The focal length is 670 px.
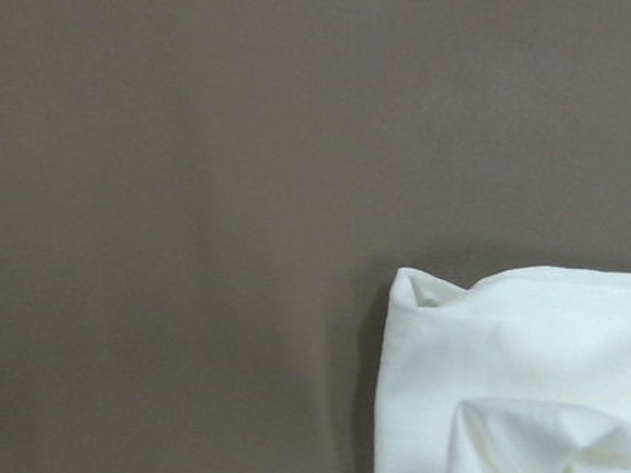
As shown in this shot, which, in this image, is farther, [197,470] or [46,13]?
[46,13]

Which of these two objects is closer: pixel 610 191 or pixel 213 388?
pixel 213 388

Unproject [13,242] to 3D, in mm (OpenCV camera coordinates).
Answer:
(-101, 2, 223)

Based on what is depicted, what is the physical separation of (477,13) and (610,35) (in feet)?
0.184

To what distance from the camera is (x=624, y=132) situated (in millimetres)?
264

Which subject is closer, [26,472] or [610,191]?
[26,472]

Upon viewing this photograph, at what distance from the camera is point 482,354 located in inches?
8.79

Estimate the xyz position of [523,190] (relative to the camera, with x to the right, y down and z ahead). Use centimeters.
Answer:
(7.8, -1.7, 25.3)

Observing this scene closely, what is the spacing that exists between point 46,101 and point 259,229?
8.8cm

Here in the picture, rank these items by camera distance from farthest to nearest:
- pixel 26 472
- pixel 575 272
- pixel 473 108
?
pixel 473 108 → pixel 575 272 → pixel 26 472

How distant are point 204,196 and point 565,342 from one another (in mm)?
134

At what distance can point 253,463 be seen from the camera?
0.717 feet

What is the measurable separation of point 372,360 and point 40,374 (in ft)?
0.361

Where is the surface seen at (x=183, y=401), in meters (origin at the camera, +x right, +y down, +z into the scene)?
(-0.043, 0.054, 0.220)

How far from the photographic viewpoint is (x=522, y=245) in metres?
0.248

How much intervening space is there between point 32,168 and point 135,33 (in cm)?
6.2

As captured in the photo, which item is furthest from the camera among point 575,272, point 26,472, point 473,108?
point 473,108

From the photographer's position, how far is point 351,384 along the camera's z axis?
0.229 meters

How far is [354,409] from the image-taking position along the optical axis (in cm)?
22.7

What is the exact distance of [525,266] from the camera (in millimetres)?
247

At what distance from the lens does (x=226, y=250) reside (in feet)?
0.763

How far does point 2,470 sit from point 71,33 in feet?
0.495

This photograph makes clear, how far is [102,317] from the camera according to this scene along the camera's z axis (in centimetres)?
22.2
